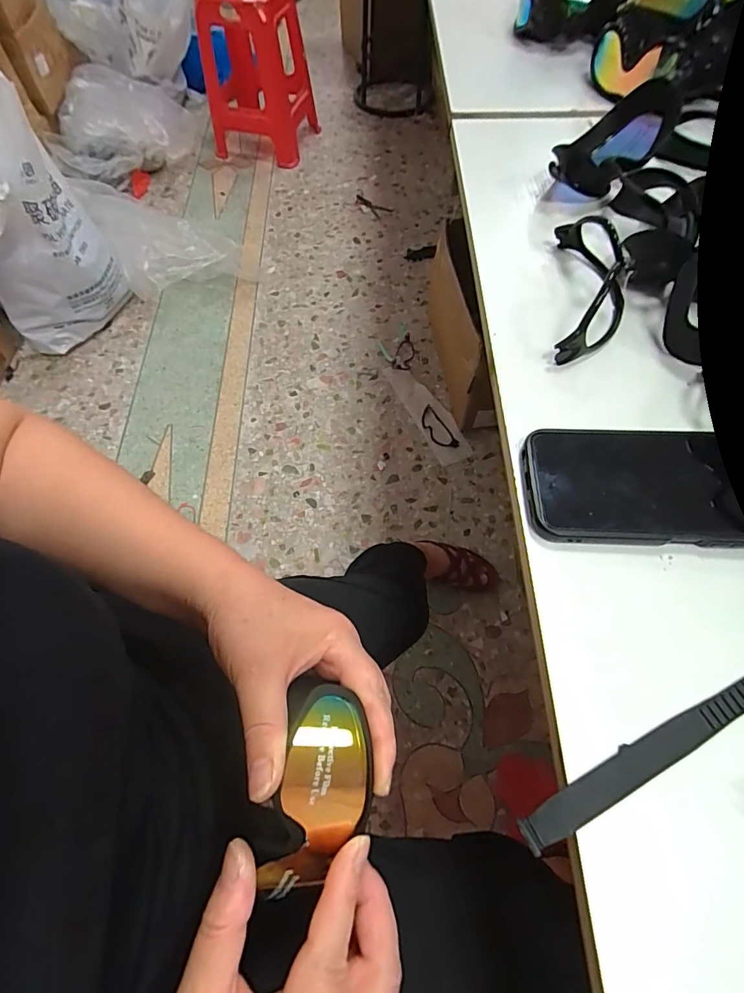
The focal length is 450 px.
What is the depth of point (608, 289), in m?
0.327
